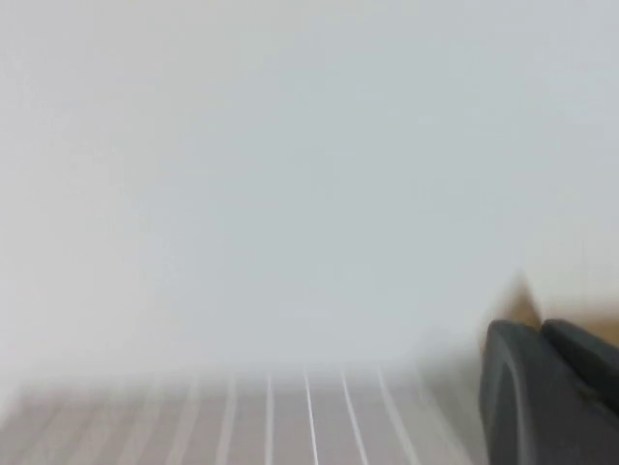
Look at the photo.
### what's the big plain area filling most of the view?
a blurry whitish wall

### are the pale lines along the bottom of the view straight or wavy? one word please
straight

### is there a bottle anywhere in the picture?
no, there's no bottle in view.

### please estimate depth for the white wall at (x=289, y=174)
Roughly 0.548 m

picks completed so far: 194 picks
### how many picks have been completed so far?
194 picks

